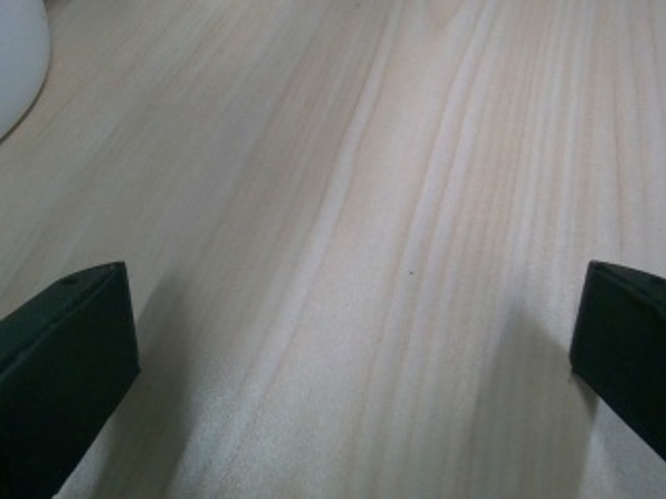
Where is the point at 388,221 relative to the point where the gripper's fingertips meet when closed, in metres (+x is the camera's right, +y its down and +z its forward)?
(0.010, -0.013, -0.001)

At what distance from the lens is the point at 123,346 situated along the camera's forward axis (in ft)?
0.254

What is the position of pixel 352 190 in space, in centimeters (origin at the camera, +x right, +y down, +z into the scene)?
(0.5, -1.5, 11.6)

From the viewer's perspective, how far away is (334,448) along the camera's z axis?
0.288 ft

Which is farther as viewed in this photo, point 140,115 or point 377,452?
point 140,115

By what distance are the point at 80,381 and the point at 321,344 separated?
48 mm

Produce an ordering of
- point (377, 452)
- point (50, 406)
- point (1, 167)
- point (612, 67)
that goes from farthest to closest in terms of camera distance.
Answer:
point (612, 67) > point (1, 167) > point (377, 452) > point (50, 406)

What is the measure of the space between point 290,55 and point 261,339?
0.292ft

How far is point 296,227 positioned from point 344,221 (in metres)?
0.012

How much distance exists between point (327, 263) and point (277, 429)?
38 mm

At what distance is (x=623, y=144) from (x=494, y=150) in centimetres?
3.7

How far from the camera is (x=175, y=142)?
0.394 feet

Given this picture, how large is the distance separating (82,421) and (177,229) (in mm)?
52

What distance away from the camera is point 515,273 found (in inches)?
4.24

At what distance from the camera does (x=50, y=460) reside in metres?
0.058

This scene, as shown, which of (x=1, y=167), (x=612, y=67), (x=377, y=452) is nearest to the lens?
(x=377, y=452)

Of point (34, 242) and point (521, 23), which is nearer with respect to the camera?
point (34, 242)

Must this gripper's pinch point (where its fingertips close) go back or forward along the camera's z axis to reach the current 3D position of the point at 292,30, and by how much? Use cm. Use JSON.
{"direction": "forward", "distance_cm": 3.0}

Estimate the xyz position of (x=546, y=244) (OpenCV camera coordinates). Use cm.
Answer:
(5.1, -0.1, 11.2)

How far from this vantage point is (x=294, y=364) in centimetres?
9.5

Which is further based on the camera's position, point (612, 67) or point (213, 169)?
point (612, 67)

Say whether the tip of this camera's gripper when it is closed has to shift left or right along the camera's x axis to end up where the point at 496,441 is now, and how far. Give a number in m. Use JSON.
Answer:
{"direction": "right", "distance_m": 0.028}

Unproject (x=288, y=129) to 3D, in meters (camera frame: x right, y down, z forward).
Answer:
(-0.013, -0.033, 0.124)

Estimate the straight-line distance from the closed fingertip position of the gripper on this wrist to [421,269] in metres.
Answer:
0.018

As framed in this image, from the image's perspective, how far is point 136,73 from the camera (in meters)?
0.131

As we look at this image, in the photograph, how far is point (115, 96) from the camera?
0.126 m

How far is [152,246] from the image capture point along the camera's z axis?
105 millimetres
